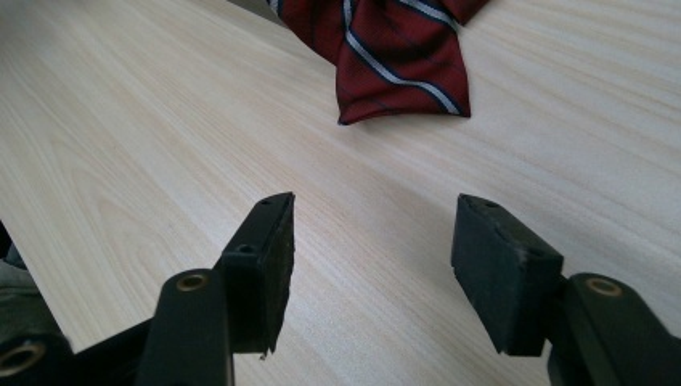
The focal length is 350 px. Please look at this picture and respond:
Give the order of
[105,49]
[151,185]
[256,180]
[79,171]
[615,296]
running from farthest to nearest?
[105,49] → [79,171] → [151,185] → [256,180] → [615,296]

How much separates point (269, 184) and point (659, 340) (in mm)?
161

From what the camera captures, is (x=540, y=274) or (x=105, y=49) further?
(x=105, y=49)

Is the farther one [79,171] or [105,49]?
[105,49]

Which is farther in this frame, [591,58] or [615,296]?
[591,58]

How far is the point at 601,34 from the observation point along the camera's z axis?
14.7 centimetres

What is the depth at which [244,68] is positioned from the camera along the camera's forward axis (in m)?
0.213

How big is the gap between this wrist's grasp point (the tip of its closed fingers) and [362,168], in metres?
0.060

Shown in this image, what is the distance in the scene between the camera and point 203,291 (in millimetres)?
66

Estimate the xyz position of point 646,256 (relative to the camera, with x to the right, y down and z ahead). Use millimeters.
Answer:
(109, 23, 124)

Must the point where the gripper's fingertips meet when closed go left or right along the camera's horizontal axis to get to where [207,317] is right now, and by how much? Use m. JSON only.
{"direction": "left", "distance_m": 0.031}

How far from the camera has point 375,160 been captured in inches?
6.64

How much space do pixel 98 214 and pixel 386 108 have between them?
0.198 meters

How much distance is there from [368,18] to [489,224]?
0.120 metres

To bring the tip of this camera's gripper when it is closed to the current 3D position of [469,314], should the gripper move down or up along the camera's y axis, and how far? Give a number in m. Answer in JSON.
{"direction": "down", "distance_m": 0.042}

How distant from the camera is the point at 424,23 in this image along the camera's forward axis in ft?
0.536

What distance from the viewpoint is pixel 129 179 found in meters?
0.224

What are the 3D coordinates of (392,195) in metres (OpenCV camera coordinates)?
(0.024, 0.001, 0.161)

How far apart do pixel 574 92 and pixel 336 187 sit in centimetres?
11.1

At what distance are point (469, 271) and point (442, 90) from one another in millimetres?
93

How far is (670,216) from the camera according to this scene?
124 millimetres

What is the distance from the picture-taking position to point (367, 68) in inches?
6.52

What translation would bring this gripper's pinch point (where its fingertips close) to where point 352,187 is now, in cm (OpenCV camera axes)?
(-0.3, -0.9, 5.7)

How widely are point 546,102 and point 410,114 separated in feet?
0.190

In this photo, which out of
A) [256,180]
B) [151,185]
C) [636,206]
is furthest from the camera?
[151,185]

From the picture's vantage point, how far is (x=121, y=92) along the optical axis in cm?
25.0

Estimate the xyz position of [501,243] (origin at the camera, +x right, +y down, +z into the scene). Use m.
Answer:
(0.034, 0.011, 0.074)
